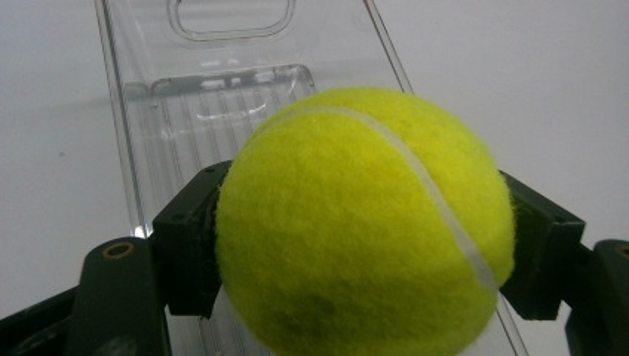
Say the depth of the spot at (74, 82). 6.8in
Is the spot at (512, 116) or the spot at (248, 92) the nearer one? the spot at (248, 92)
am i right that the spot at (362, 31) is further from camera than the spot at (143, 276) yes
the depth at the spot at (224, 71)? 7.5in
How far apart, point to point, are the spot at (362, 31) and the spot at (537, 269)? 7.9in
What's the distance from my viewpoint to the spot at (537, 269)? 2.9in
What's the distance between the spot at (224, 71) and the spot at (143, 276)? 6.1in
